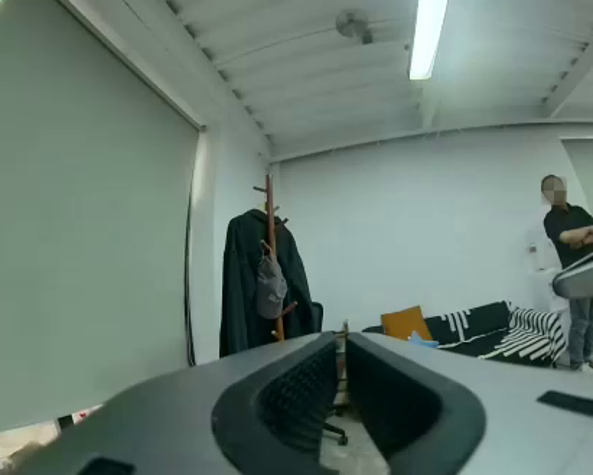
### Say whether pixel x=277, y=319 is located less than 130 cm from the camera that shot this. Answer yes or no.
yes

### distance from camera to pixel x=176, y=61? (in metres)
I'd say 1.279 m.

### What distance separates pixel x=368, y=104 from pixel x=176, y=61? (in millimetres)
Roughly 1856 mm.

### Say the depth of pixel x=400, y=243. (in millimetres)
Somewhere near 2151 mm.

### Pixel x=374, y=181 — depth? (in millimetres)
2355 mm.

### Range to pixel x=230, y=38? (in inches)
52.6 in.

